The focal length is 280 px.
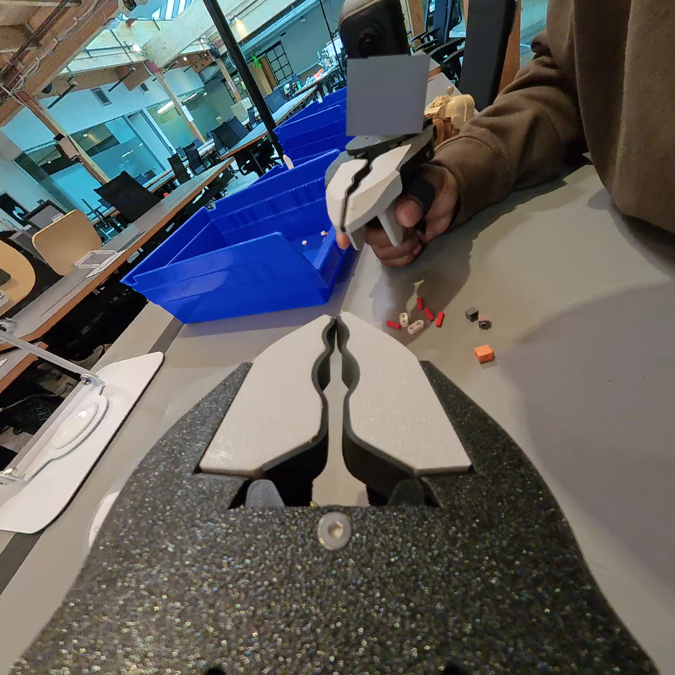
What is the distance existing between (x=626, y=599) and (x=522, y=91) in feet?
1.35

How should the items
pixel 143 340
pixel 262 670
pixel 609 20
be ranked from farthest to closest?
pixel 143 340 > pixel 609 20 > pixel 262 670

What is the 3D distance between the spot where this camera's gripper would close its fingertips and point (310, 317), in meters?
0.19

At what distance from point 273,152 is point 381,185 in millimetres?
4819

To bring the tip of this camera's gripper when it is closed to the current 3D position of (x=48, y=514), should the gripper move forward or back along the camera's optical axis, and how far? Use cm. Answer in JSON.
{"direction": "forward", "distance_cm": 13.6}

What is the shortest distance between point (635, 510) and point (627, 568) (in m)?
0.03

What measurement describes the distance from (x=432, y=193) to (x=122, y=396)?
0.44 m

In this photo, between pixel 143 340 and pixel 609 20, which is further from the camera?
pixel 143 340

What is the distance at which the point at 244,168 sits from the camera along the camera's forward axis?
4191mm

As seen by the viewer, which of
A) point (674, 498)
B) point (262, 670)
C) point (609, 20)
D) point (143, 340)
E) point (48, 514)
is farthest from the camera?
point (143, 340)

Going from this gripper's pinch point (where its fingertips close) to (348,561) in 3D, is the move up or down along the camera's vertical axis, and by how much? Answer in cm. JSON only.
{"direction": "down", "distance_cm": 4.6}

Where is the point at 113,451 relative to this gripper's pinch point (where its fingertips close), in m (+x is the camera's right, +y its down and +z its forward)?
(-0.247, 0.136, 0.170)

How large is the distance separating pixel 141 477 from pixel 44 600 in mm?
303

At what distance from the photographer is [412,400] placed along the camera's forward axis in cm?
8.1

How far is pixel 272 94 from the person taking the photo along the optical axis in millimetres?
4911

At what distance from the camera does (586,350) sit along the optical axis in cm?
18.3

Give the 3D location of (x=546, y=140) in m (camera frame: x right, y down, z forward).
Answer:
(0.213, -0.201, 0.289)

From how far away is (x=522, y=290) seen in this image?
23.4 cm

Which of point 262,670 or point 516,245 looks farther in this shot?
point 516,245

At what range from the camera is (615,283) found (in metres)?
0.20

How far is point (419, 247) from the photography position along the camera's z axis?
0.996 feet

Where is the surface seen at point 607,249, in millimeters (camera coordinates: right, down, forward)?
(216, -70, 226)

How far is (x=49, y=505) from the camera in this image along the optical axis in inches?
11.44

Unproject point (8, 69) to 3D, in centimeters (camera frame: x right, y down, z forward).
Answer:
(-534.9, -436.5, 461.1)

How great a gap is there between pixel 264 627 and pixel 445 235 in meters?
0.36

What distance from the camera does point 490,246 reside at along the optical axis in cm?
28.6

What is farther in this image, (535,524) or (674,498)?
(674,498)
